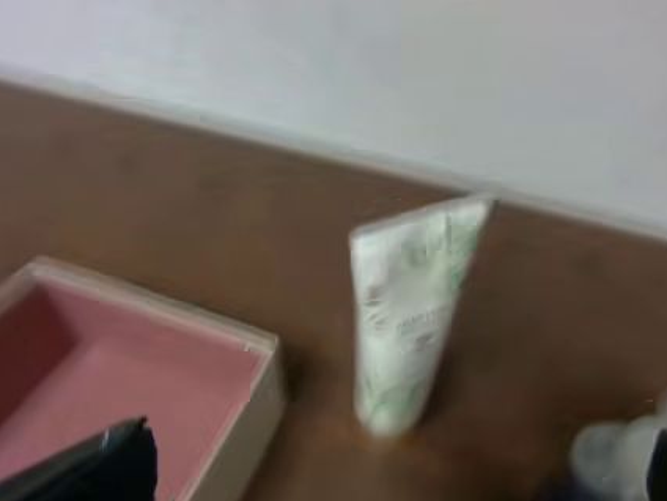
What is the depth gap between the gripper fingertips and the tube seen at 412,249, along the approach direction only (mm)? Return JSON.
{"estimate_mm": 162}

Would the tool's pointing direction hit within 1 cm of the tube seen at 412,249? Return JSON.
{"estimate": false}

